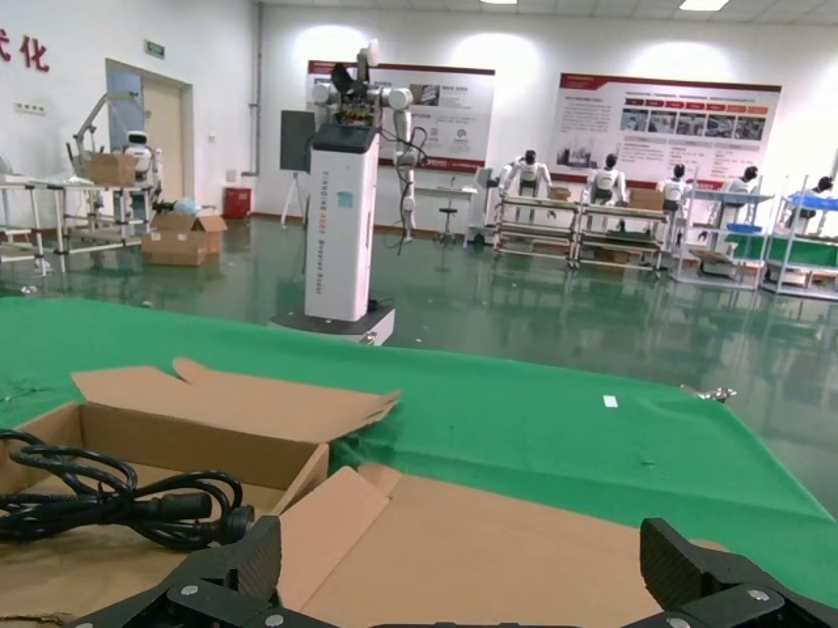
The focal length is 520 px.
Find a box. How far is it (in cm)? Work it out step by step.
Location: (106, 169)
Endpoints: (110, 153), (110, 186)
Span in pixels = 186 - 153 = 33 px
True span ≈ 30.1 cm
Depth = focal length · true span / span in pixels = 520 · 30.1 / 33 = 474.3 cm
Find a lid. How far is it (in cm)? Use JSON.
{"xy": [263, 406], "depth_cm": 57.8}
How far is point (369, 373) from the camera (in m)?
0.732
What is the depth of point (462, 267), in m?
5.428
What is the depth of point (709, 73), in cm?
588.6
